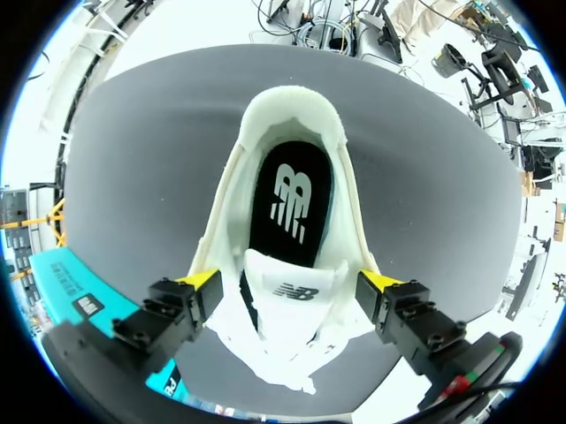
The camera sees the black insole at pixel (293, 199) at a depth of 5.3 in.
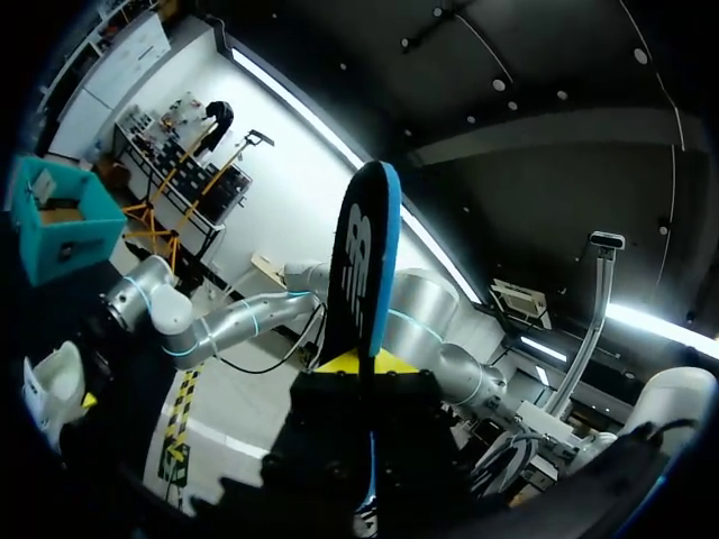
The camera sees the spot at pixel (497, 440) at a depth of 18.8 in.
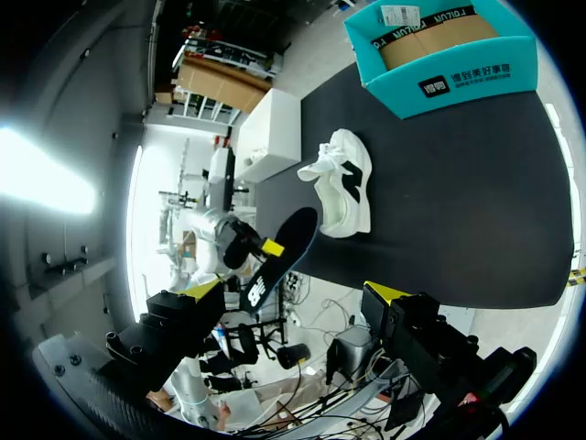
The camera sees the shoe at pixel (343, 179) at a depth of 16.8 in.
